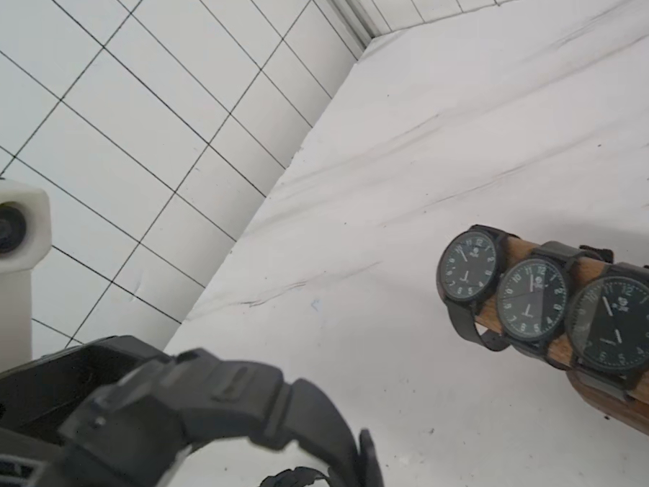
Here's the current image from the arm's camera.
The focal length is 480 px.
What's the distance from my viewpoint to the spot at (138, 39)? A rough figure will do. 66 centimeters
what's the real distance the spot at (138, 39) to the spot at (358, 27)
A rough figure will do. 34 centimeters
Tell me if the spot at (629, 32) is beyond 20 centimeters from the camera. yes
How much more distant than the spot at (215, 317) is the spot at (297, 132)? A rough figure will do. 13 centimeters
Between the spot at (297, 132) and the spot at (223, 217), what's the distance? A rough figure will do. 18 centimeters
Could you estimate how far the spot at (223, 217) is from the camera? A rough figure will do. 74 centimeters
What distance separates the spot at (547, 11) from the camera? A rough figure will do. 51 centimeters
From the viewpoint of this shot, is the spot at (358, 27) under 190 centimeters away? yes
